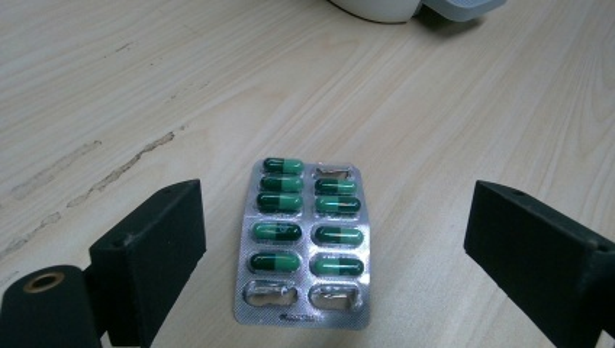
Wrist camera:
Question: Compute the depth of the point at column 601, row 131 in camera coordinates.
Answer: 21.0 centimetres

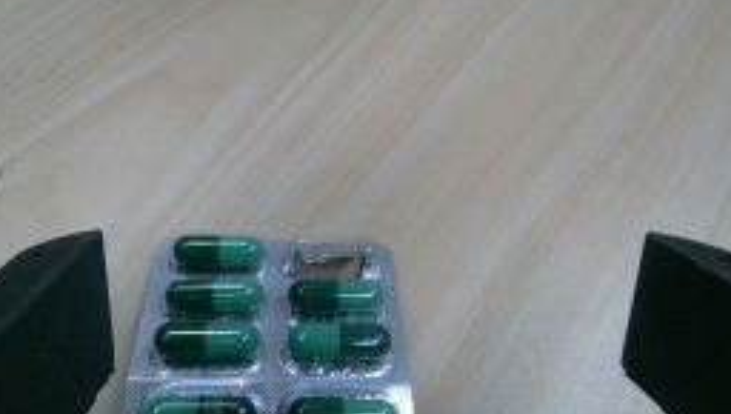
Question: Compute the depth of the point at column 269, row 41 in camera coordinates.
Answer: 18.9 centimetres

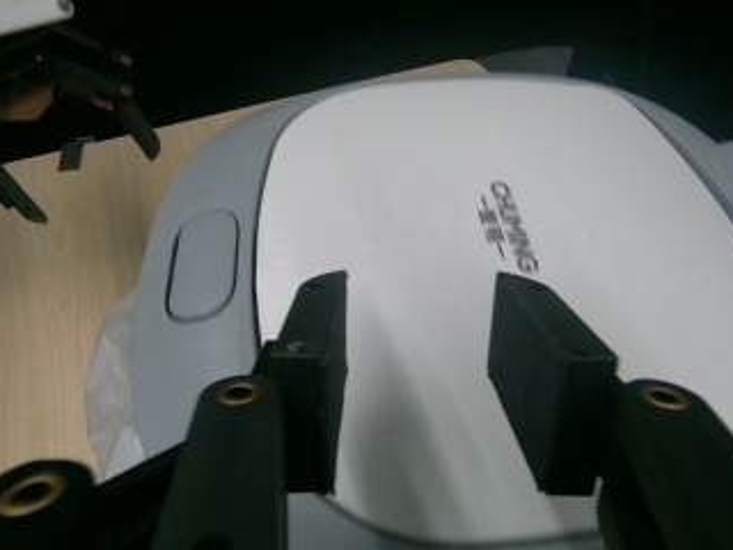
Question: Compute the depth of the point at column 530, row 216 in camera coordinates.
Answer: 16.0 centimetres

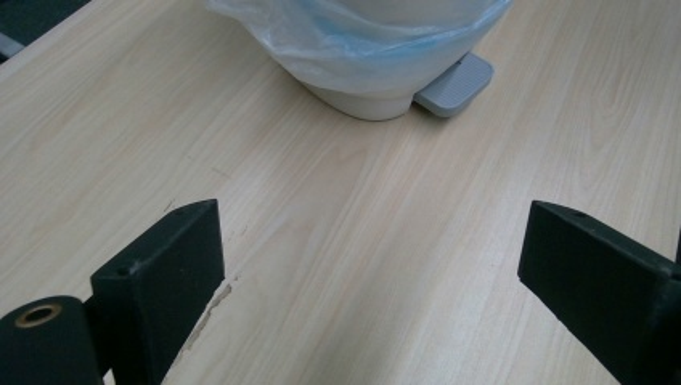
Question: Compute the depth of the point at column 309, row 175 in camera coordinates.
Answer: 28.0 centimetres

